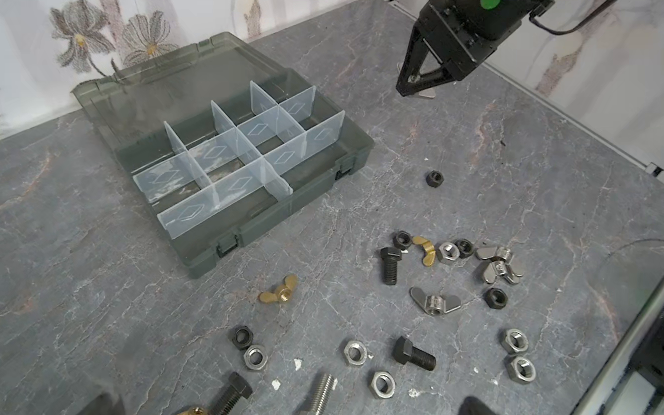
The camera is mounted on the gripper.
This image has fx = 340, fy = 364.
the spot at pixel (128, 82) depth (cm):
53.4
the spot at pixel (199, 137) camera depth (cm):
48.7
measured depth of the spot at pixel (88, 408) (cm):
7.2
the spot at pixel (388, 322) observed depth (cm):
39.6
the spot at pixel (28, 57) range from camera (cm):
44.5
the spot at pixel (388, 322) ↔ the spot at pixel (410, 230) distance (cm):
12.7
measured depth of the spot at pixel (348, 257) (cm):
43.2
